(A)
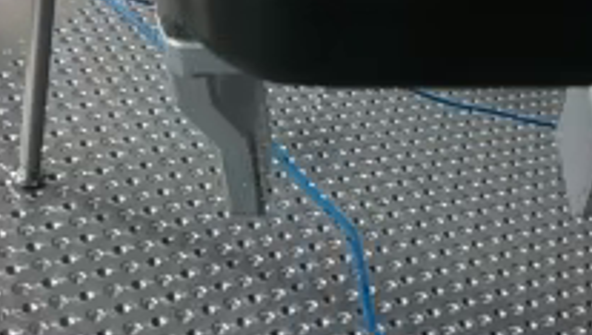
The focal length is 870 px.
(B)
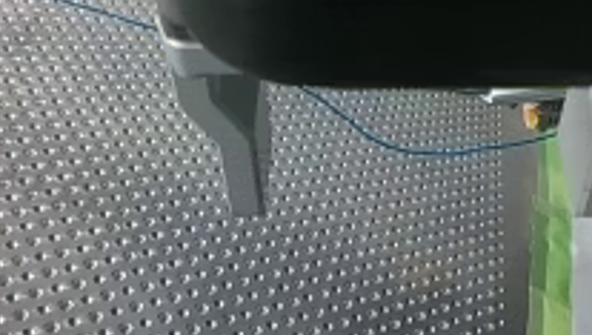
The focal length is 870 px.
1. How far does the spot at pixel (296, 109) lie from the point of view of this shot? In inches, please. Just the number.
32.9
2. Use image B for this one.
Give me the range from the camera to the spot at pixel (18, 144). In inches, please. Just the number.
26.1
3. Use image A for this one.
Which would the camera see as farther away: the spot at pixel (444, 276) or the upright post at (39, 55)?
spot at pixel (444, 276)
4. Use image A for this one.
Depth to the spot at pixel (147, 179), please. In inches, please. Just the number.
21.7
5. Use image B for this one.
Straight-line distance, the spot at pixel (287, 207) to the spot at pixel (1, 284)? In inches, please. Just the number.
9.4
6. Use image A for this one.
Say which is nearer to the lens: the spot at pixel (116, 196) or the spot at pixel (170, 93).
spot at pixel (116, 196)
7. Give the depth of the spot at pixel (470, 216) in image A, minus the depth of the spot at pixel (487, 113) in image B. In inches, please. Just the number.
-14.9
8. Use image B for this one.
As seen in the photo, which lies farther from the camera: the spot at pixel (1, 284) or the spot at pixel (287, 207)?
spot at pixel (287, 207)
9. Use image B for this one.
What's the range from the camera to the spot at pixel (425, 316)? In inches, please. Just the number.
26.7
